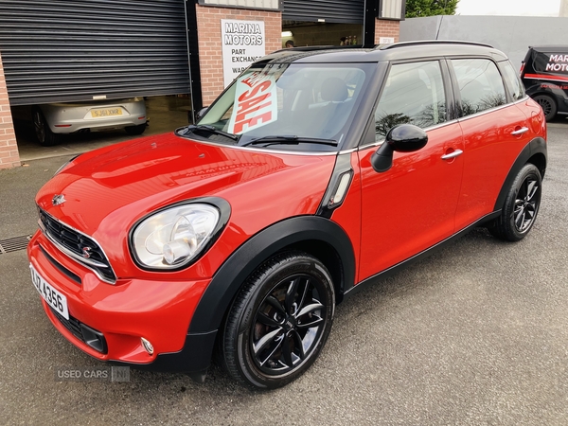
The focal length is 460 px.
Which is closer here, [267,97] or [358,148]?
[358,148]

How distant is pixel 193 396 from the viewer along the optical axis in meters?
2.28

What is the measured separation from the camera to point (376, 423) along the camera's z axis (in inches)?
82.8

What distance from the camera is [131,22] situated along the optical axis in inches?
316

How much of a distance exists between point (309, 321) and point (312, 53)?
1.75 meters

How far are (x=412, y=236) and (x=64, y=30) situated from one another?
6835 mm

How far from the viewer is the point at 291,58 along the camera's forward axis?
3.13 metres

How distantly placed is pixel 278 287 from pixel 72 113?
6.78 m

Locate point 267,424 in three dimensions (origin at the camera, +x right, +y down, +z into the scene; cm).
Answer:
(-8, 96, 211)

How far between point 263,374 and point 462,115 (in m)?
2.14

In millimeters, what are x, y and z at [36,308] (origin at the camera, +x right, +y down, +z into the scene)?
(-1616, 621, 3031)

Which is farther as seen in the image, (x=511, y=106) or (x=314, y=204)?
(x=511, y=106)

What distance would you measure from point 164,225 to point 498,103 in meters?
2.83

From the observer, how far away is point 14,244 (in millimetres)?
4047

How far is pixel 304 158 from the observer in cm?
237

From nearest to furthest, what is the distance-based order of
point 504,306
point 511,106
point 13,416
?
point 13,416, point 504,306, point 511,106

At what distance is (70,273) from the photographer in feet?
6.92

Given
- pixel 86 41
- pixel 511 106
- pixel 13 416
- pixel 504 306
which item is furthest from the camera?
pixel 86 41

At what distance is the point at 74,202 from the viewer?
7.27 ft

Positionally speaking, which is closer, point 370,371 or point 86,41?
point 370,371

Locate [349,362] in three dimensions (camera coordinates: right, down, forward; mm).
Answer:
(358, 812, 2529)

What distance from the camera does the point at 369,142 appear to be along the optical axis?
2.51m

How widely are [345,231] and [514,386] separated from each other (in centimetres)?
115
